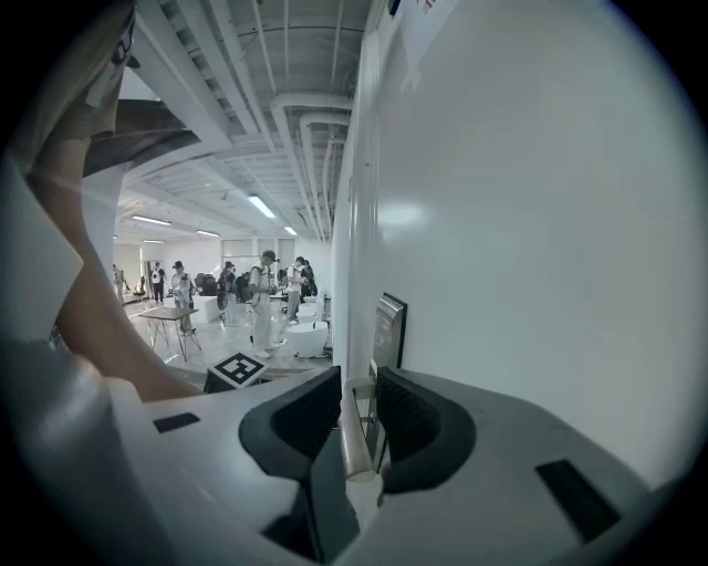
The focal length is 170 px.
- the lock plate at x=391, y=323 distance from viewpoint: 18.9 cm
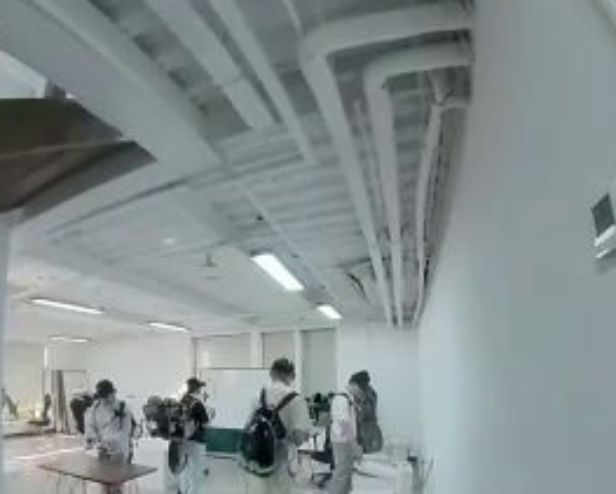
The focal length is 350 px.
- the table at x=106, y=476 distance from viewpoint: 212.1 cm
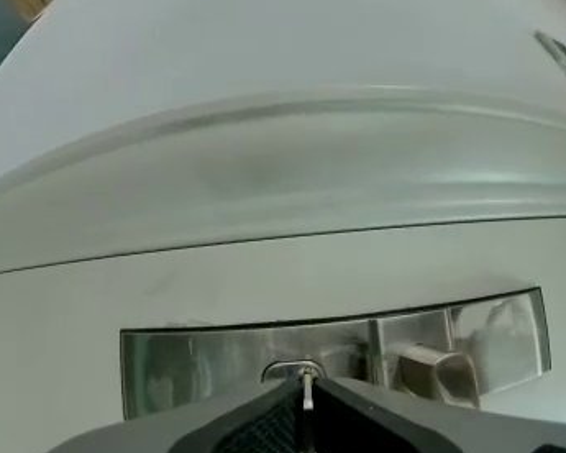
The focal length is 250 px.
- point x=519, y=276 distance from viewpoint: 14.5 cm
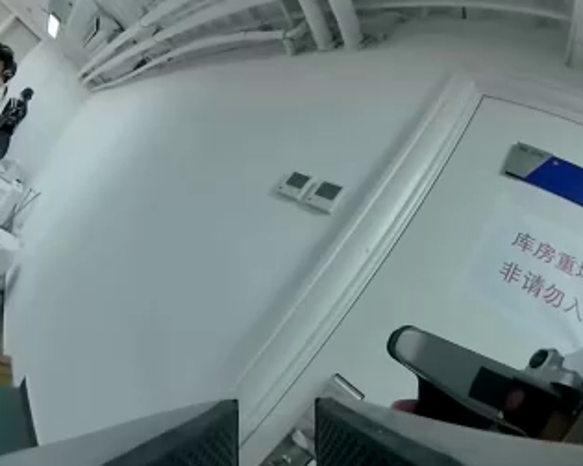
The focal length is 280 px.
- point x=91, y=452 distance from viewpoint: 5.3 cm
